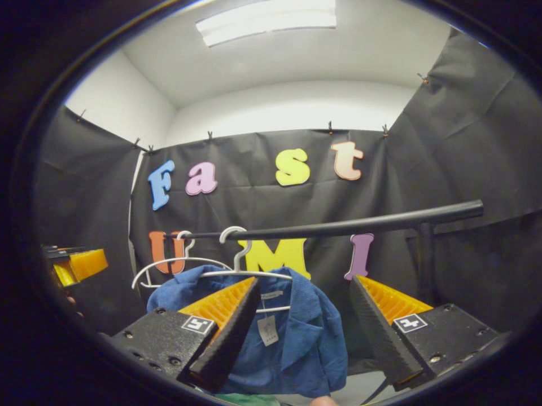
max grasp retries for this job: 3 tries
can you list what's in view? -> a blue garment on a white hanger, another white hanger, a dark rail, colourful letters on a black backdrop, a ceiling light and gripper fingers with orange parts.
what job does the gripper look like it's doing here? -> handling clothes on hangers
Which one is more distant from the lens: the black rail at pixel (x=348, y=225) or point (x=347, y=239)? -> Point (x=347, y=239)
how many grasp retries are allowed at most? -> 3 tries
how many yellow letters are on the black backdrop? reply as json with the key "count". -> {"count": 2}
